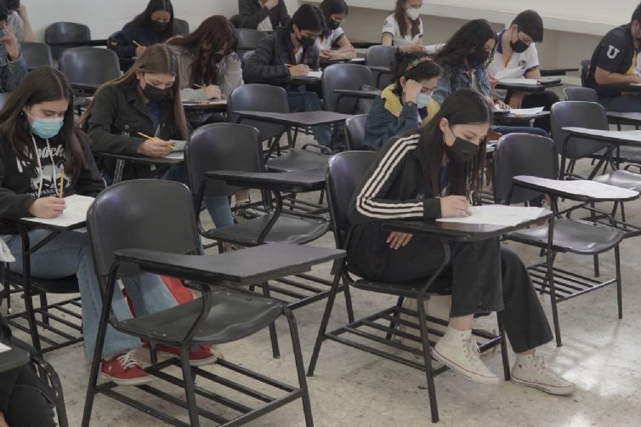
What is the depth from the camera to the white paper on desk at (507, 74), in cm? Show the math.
Edge pixels: (494, 75), (524, 71)
Real size across the view ~ 20.2 cm
Size in pixels = sqrt((524 - 494)**2 + (75 - 71)**2) = 30 px
Focal length ~ 950 px
Distance from the camera = focal length * real size / size in pixels = 950 * 20.2 / 30 = 639.7 cm
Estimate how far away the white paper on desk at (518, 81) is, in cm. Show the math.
Edge pixels: (498, 80), (538, 81)
Real size across the view ~ 25.8 cm
Size in pixels = sqrt((538 - 498)**2 + (81 - 80)**2) = 40 px
Distance from the camera = focal length * real size / size in pixels = 950 * 25.8 / 40 = 612.8 cm
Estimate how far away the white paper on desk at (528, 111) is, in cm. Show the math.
Edge pixels: (509, 112), (542, 110)
Real size across the view ~ 18.6 cm
Size in pixels = sqrt((542 - 509)**2 + (112 - 110)**2) = 33 px
Distance from the camera = focal length * real size / size in pixels = 950 * 18.6 / 33 = 535.5 cm
